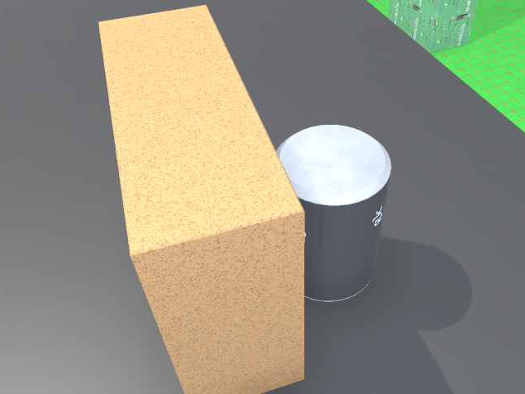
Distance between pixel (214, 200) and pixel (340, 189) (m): 0.100
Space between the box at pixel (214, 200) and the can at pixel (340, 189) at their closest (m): 0.010
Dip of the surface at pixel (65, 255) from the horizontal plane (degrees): 0
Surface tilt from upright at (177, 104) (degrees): 90
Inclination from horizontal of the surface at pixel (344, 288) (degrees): 90
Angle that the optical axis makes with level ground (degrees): 45
